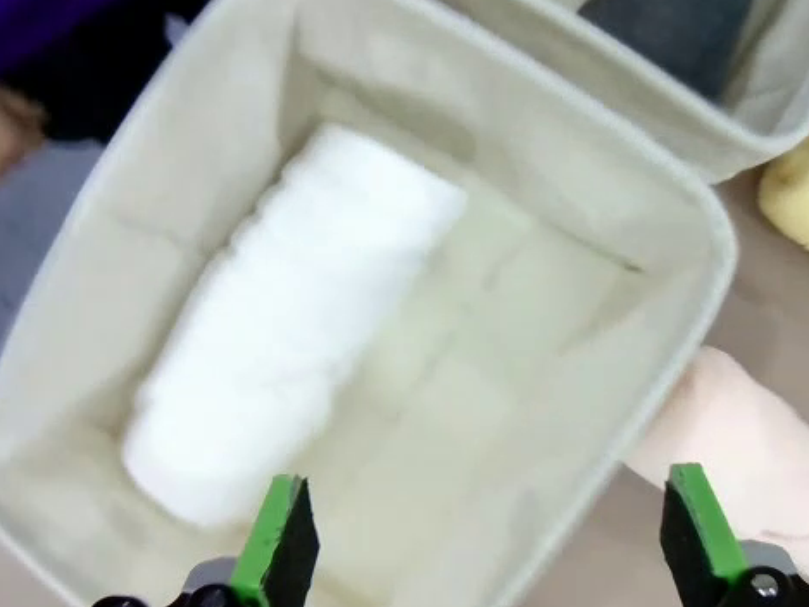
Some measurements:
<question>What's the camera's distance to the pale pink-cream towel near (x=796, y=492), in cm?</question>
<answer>It's about 28.5cm away.</answer>
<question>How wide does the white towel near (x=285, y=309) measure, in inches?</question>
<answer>About 3.5in.</answer>
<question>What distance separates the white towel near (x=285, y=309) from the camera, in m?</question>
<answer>Around 0.273m.</answer>
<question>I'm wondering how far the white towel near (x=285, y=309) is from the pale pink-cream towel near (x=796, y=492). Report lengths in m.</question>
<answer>Around 0.269m.</answer>
